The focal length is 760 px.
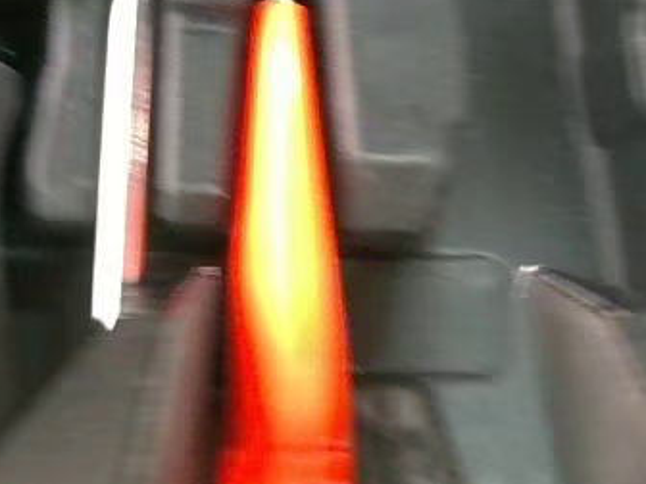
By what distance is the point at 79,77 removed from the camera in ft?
0.315

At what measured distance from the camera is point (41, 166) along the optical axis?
0.094m

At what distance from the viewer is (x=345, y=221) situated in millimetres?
103

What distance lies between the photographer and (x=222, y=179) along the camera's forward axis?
9.9cm

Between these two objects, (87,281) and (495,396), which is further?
(495,396)

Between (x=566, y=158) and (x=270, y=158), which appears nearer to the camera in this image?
(x=270, y=158)

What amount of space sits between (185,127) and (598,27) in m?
0.075

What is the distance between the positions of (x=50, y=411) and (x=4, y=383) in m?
0.019

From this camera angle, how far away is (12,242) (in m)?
0.093

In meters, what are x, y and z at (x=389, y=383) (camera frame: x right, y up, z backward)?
(0.009, -0.020, -0.106)

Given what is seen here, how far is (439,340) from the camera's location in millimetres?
117

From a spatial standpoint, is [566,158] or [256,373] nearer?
[256,373]

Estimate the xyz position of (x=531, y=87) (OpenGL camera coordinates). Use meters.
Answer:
(0.036, 0.027, -0.131)

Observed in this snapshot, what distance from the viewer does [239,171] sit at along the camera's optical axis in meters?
0.100

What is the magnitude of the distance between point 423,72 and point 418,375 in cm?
4.5

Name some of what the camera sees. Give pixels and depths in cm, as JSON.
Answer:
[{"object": "slim orange tester screwdriver", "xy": [281, 327], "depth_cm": 9.2}]

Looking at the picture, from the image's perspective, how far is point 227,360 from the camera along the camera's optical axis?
97 mm
